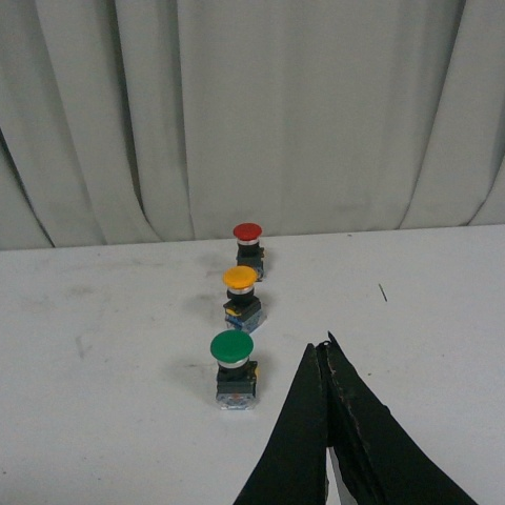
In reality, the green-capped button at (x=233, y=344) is 37 mm wide.
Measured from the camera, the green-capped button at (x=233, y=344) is 368 mm away.
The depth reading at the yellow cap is 457 mm.
